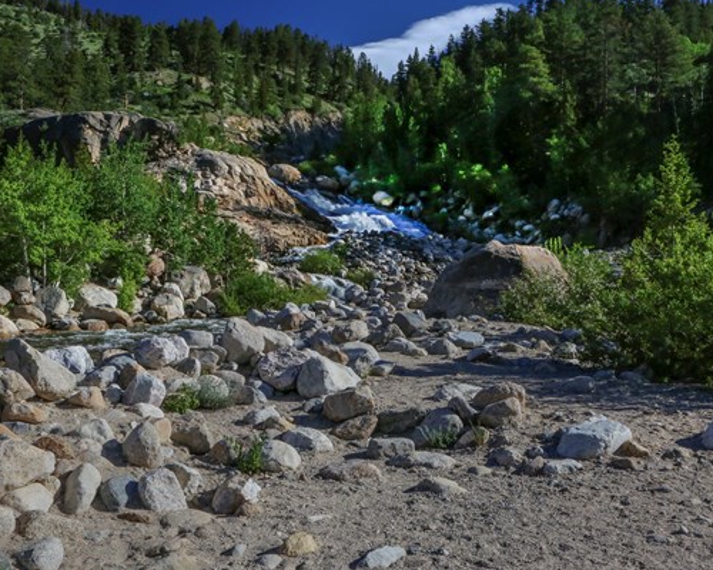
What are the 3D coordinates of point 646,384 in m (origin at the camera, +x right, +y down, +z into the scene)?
(3.52, 1.20, 8.37)

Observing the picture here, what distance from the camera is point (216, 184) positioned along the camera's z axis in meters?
44.7

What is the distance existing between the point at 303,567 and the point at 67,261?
67.5 ft

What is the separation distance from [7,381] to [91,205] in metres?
21.0

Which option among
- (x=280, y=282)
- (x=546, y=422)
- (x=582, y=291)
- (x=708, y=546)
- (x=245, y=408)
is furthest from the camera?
(x=280, y=282)

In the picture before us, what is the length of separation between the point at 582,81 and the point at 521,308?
4553 centimetres

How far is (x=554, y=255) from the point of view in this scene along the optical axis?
1783cm

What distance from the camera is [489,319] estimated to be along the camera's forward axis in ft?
50.7

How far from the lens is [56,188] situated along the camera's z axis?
874 inches

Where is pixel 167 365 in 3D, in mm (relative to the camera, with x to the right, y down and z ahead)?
(-2708, 1154, 9883)

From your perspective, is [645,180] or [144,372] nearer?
[144,372]

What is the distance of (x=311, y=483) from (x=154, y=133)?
4605cm

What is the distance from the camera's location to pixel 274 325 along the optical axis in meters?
16.7

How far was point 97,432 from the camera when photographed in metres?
6.27

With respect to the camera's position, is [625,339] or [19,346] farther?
[625,339]

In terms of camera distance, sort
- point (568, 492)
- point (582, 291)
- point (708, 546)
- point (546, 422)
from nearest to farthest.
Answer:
point (708, 546)
point (568, 492)
point (546, 422)
point (582, 291)

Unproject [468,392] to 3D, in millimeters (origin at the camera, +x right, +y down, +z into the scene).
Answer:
(1272, 1224, 7840)

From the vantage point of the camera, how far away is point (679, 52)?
50.9m

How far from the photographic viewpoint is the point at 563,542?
4172mm

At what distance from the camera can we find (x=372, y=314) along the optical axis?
18.7 meters

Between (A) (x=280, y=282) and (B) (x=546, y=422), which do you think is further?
(A) (x=280, y=282)

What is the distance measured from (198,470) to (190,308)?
18311 mm

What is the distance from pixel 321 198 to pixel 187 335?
4356cm
